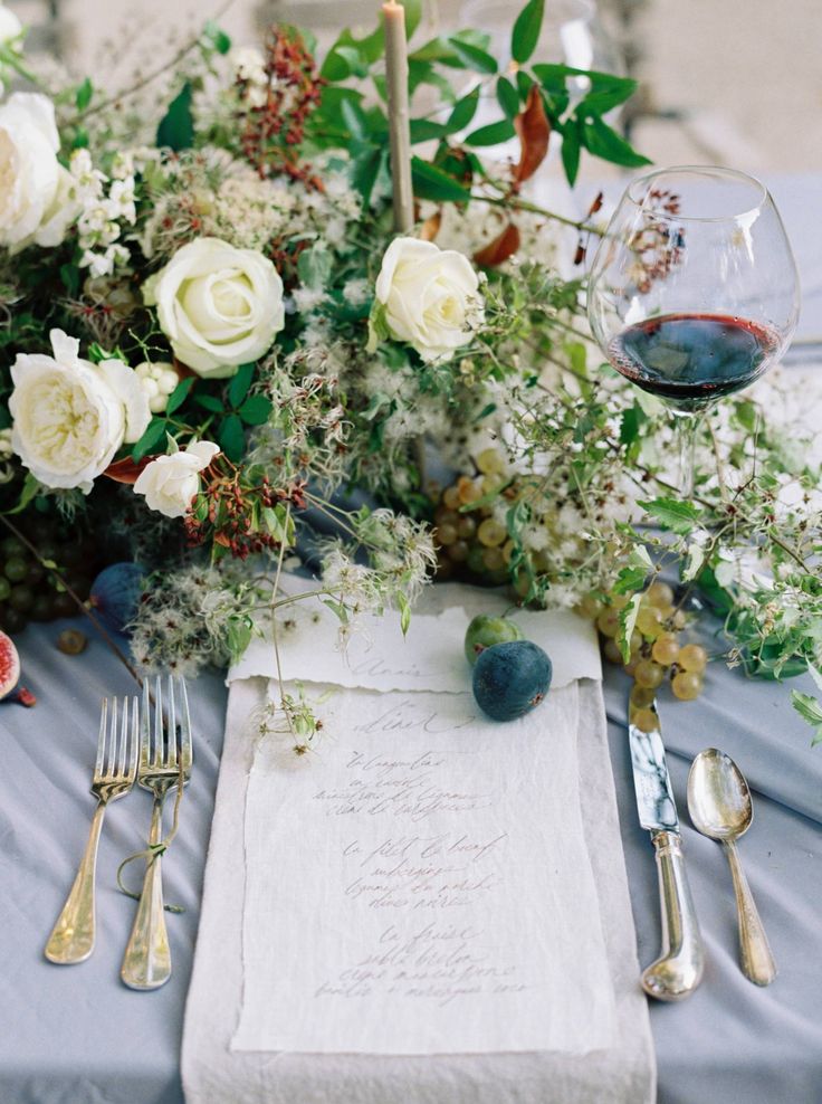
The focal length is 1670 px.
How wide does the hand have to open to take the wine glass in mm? 116
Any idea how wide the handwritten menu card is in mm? 221
